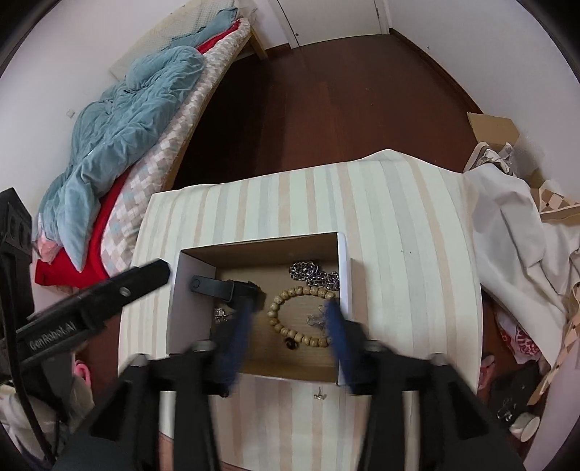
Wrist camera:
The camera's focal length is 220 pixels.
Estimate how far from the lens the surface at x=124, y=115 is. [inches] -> About 21.7 in.
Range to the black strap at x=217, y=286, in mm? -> Approximately 223 mm.
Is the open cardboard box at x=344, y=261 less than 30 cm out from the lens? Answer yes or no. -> Yes.
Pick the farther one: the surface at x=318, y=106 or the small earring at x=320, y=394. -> The surface at x=318, y=106.
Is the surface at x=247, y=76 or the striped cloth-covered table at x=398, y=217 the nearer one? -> The nearer one is the striped cloth-covered table at x=398, y=217.
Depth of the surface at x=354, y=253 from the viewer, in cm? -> Somewhere near 23.8 cm.
